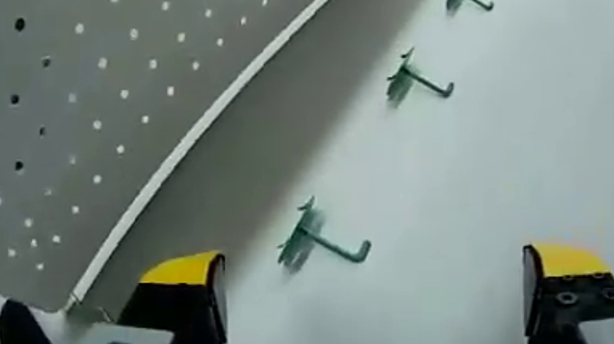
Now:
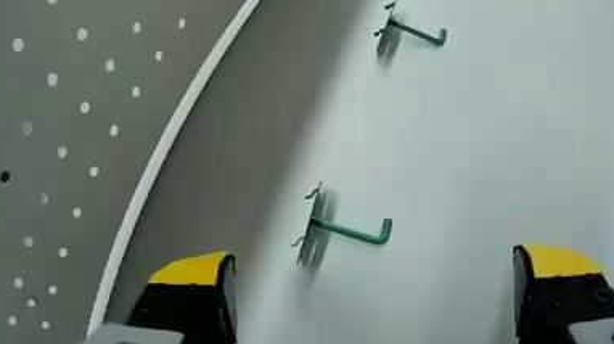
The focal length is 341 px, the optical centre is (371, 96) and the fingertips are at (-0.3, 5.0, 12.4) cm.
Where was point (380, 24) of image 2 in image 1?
[393, 71]
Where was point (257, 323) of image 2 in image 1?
[243, 317]
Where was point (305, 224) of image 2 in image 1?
[292, 229]
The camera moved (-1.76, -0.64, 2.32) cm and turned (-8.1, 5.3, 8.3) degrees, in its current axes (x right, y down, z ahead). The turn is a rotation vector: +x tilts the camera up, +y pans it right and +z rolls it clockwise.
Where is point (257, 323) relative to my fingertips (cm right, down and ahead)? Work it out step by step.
Same point in image 1: (243, 317)
Lens distortion: too large to triangulate
Depth ≈ 14.3 cm
Right of the camera ≈ -6.0 cm
Down from the camera ≈ 12.0 cm
Offset = (right, down, depth) − fingertips = (-6.0, 12.0, 14.3) − (-0.3, 5.0, 12.4) = (-5.7, 7.0, 1.9) cm
Is that point where the fingertips would close? no
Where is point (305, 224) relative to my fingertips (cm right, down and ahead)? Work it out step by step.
Same point in image 1: (292, 229)
Lens distortion: too large to triangulate
Depth ≈ 17.1 cm
Right of the camera ≈ -3.6 cm
Down from the camera ≈ 6.8 cm
Offset = (right, down, depth) − fingertips = (-3.6, 6.8, 17.1) − (-0.3, 5.0, 12.4) = (-3.3, 1.8, 4.7) cm
Is that point where the fingertips would close? no
